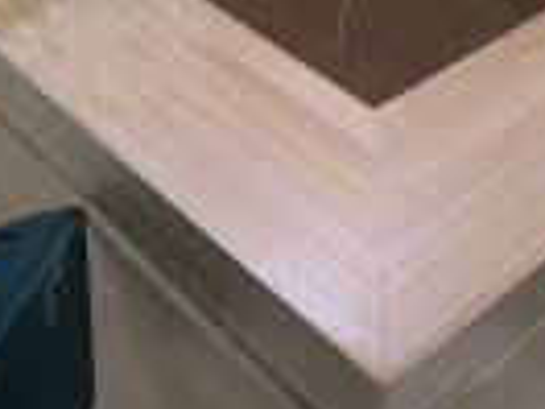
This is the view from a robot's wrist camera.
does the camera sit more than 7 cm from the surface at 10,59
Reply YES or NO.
YES.
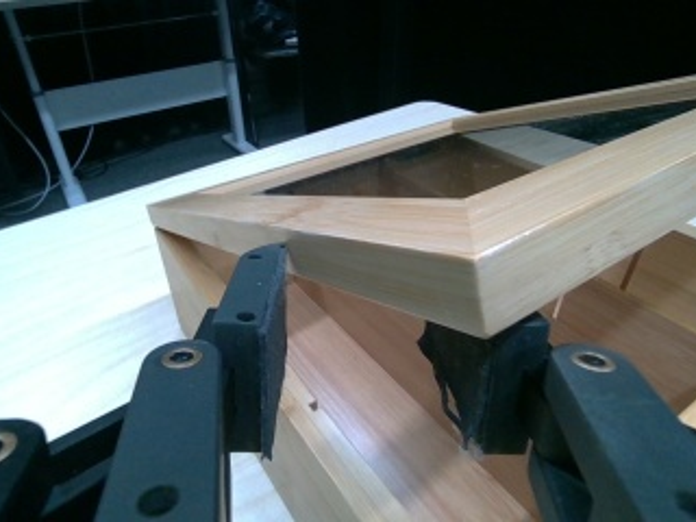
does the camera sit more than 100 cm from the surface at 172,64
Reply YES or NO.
YES.
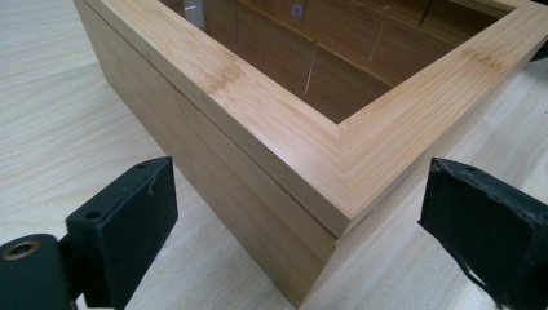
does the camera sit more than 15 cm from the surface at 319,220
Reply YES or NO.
NO.
